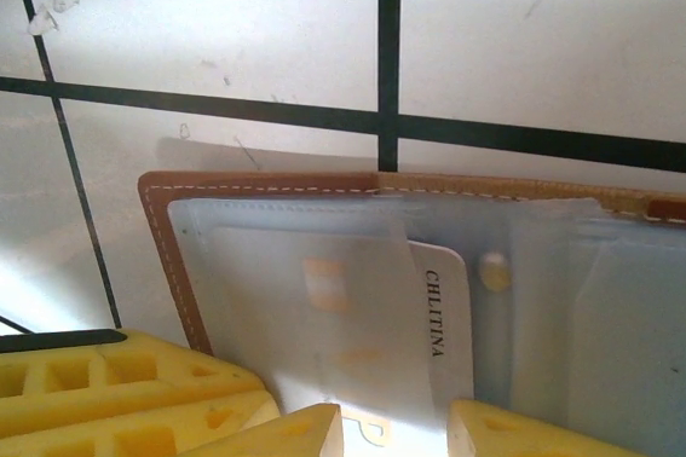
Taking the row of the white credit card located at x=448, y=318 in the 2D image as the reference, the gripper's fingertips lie below it.
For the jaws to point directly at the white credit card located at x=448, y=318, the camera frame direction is up.
